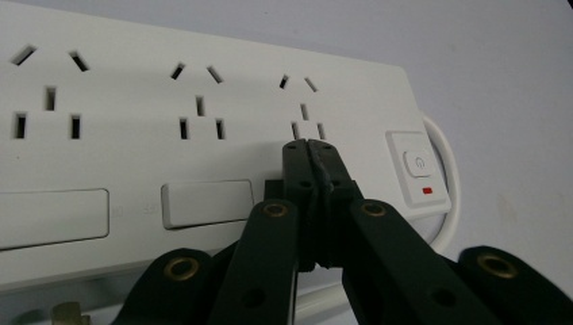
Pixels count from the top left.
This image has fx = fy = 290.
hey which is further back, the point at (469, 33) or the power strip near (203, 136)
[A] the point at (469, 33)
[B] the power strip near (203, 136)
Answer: A
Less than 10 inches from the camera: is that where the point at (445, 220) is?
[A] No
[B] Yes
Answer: B
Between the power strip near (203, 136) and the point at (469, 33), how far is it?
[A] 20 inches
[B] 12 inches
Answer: B
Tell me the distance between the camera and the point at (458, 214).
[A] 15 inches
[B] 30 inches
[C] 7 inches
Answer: C
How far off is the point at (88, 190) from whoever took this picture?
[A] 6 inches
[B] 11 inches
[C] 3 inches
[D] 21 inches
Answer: C
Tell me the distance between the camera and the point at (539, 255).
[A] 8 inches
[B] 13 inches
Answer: A
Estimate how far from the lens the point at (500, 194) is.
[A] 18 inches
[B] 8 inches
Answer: B
